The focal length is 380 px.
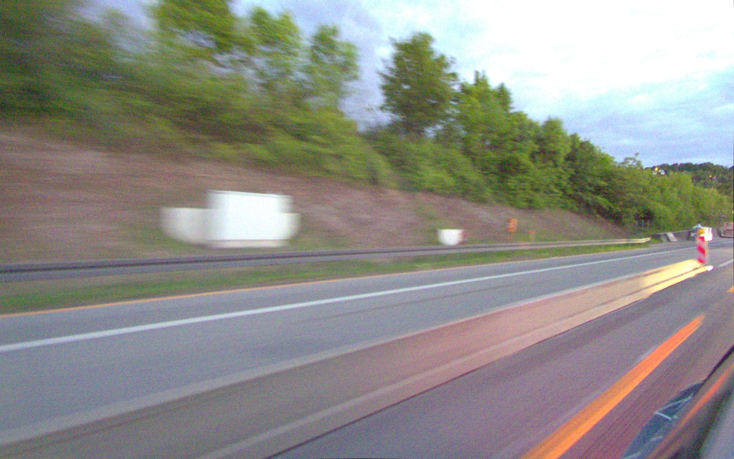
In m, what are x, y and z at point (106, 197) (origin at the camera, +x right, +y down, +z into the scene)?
(-8.97, -0.95, 13.35)

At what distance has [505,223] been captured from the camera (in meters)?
28.0

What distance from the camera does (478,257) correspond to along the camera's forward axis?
52.1 feet

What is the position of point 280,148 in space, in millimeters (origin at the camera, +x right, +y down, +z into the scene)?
(-4368, -3972, 20336)

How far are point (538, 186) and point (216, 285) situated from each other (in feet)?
114

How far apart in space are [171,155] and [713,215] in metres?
95.6

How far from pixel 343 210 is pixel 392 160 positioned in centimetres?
1078

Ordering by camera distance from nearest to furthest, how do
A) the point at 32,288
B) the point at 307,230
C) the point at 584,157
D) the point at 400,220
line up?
the point at 32,288, the point at 307,230, the point at 400,220, the point at 584,157

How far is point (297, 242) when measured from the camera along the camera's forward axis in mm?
15860

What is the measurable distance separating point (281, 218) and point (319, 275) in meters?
4.48

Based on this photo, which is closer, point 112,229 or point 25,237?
point 25,237

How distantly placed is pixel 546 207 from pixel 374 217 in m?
24.8

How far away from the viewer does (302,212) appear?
58.1 ft

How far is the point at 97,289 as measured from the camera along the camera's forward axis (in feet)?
27.7

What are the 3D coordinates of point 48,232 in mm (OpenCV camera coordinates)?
(-8917, 196, 10782)

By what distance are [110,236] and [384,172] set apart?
16.6 m

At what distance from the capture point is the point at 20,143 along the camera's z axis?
14011mm

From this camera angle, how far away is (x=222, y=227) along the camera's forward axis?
13054 millimetres

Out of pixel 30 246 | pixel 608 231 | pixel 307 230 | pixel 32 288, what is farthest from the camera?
pixel 608 231

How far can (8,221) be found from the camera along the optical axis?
10.6 m

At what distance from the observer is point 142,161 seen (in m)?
16.1

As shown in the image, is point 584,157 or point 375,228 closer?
point 375,228

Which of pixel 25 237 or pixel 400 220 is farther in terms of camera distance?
pixel 400 220
